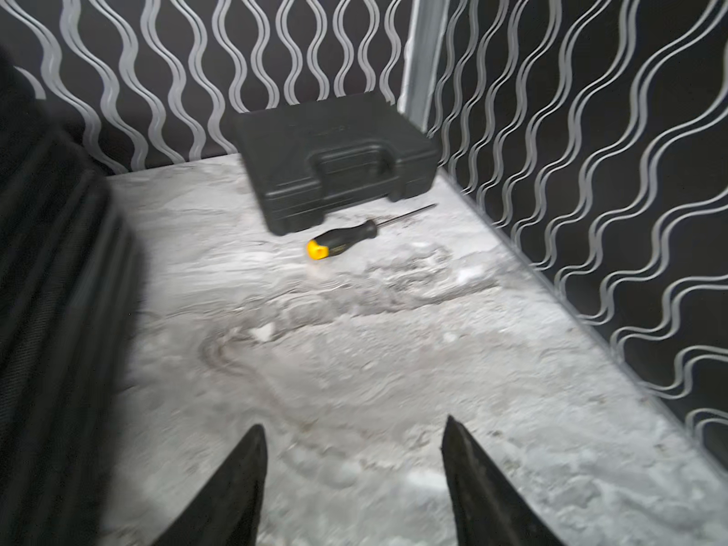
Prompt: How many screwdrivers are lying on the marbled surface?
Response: There is one screwdriver.

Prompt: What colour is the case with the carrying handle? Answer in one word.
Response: Black

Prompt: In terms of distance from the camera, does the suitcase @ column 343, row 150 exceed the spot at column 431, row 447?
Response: yes

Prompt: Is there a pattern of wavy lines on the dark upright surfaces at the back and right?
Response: Yes, they are covered in wavy light-coloured lines.

